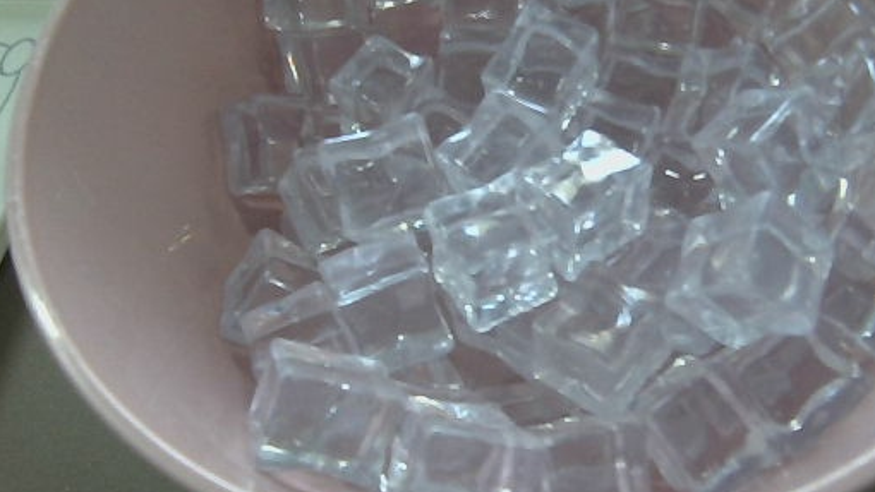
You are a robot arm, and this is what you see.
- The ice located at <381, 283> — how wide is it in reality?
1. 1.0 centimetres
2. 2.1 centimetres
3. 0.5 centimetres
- 2
